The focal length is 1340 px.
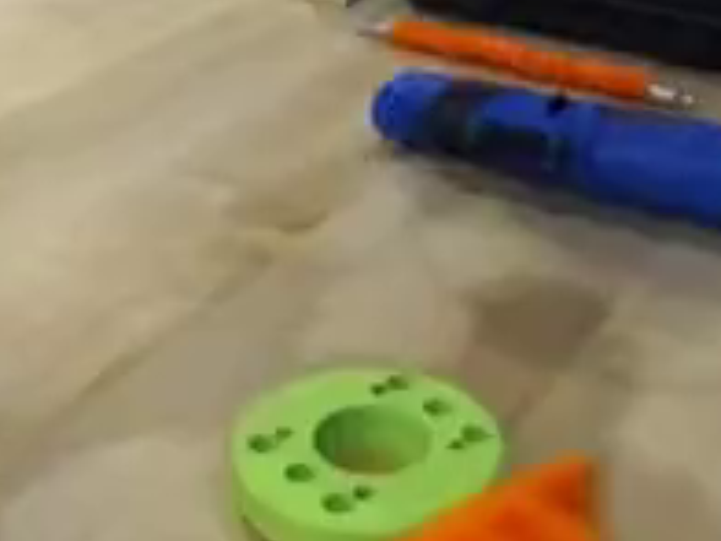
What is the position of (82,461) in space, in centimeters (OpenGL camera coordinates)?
(-9.1, -6.4, -45.5)

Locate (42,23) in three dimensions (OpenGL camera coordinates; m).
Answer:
(-0.174, 0.135, -0.800)

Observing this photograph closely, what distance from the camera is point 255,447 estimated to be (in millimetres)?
436

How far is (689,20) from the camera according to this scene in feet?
2.532

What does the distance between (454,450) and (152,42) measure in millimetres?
426

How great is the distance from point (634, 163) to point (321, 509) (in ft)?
0.884

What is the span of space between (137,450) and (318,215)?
0.602ft

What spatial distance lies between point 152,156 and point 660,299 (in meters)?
0.253

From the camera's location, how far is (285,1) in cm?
85.2

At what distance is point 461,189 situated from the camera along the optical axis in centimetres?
63.9

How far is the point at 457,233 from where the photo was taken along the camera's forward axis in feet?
1.975

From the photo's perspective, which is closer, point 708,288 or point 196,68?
point 708,288

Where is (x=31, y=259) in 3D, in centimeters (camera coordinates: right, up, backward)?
(-13.2, 0.3, -57.2)

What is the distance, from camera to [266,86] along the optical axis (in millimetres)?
736

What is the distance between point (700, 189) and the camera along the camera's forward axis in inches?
23.29

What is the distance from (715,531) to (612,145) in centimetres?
23.1

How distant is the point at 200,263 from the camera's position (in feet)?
1.879

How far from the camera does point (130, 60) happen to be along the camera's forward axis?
75.8 cm

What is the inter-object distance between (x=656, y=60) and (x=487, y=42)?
105 mm
